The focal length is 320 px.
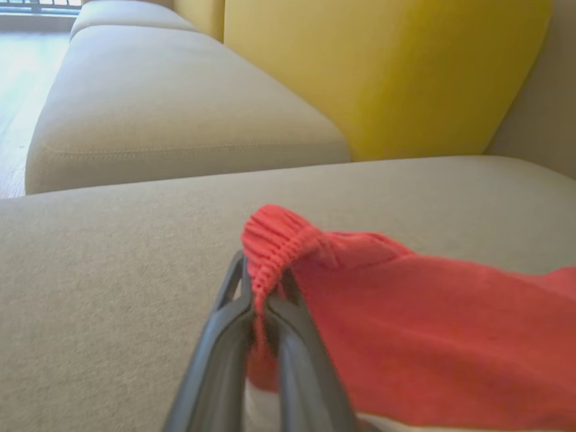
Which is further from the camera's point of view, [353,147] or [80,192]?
[353,147]

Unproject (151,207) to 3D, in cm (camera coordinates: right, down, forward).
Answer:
(-12.3, -0.8, 28.3)

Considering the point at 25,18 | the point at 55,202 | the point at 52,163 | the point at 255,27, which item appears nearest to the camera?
the point at 55,202

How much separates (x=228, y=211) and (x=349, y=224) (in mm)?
110

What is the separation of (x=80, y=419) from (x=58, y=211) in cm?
18.9

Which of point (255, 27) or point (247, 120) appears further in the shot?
point (255, 27)

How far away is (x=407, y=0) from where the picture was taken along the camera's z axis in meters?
0.553

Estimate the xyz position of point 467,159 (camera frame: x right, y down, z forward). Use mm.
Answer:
(290, -91, 548)

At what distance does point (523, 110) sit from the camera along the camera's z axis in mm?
693

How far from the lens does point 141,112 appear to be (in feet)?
1.676

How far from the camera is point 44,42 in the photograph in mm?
2370

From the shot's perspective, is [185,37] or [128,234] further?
[185,37]

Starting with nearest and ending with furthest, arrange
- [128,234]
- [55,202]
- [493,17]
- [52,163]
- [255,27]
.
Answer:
[128,234] < [55,202] < [52,163] < [493,17] < [255,27]

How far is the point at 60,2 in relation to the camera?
9.192 feet

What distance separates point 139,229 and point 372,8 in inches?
23.84

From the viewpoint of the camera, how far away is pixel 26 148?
1048mm

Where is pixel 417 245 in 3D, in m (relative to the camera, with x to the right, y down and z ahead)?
(0.110, 0.026, 0.285)

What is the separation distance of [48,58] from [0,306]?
2.596 meters

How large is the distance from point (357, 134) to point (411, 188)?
32.0 centimetres

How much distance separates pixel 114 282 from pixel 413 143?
0.600 meters

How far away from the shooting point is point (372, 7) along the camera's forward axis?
61.8 centimetres

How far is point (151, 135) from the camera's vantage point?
18.90 inches

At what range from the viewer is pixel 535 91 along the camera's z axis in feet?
2.198
